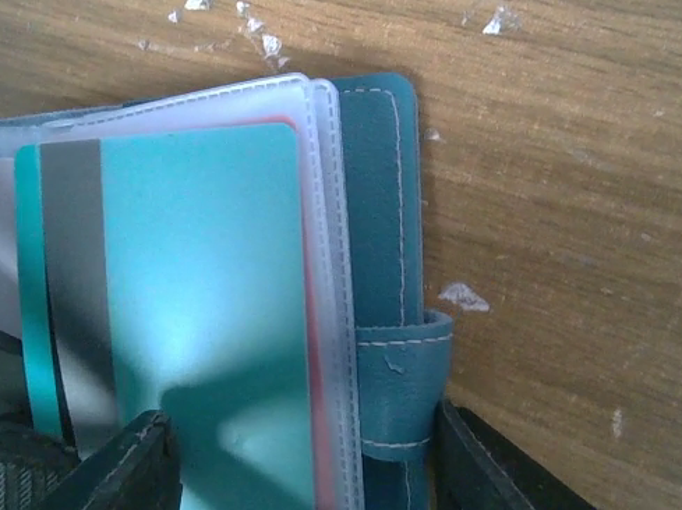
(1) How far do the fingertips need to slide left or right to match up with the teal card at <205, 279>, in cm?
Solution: 1.7cm to the left, more or less.
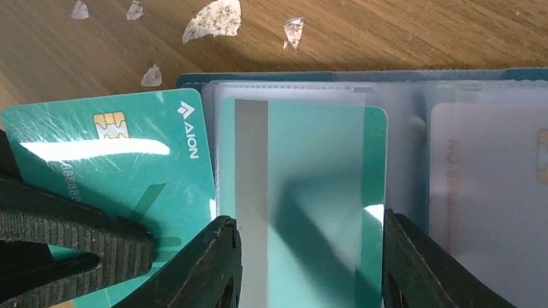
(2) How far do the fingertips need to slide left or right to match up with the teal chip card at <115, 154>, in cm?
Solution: 5.7cm to the left, more or less.
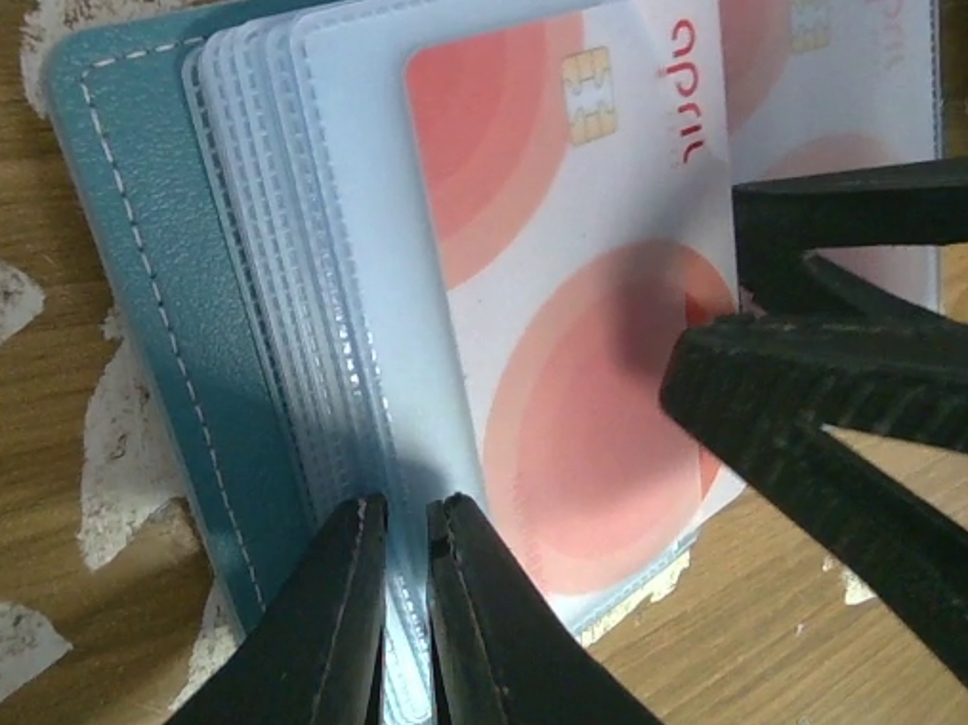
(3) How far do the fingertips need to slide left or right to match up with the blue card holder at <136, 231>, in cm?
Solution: 2.7cm to the left, more or less.
